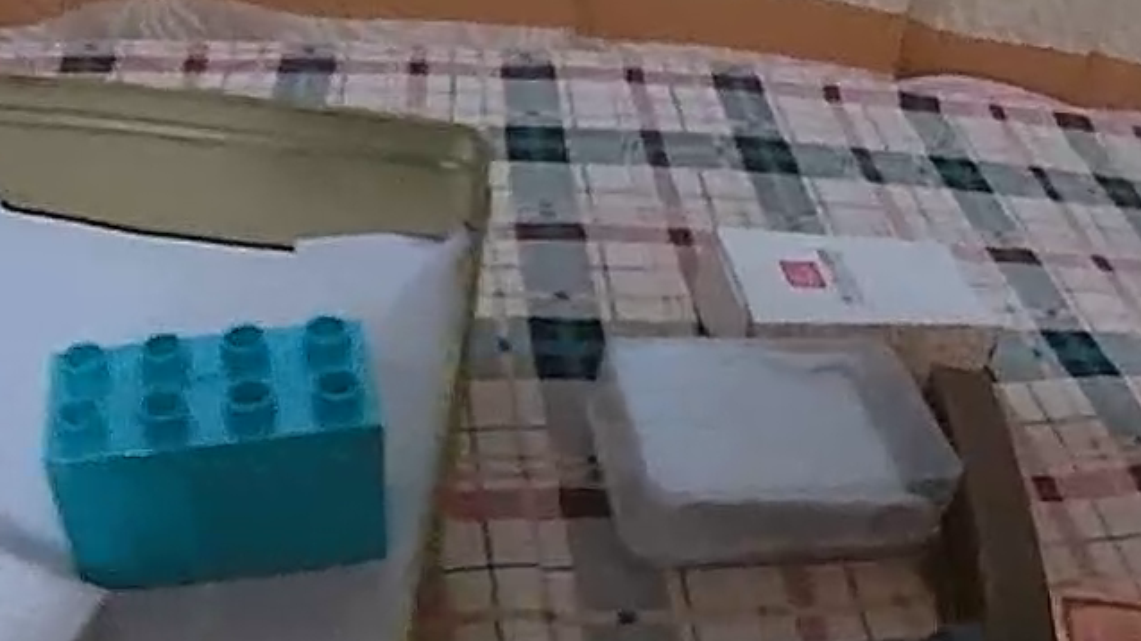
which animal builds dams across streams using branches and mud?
a beaver
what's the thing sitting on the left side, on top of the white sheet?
it's a chunky teal toy building brick with eight studs on top.
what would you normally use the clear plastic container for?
it's normally used for storing food or small items.
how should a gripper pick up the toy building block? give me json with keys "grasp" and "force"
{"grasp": "close on the two long opposite sides, below the studs", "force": "moderate, since it's rigid plastic"}
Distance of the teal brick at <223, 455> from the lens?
7.7 in
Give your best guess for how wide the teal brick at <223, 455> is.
2.5 in
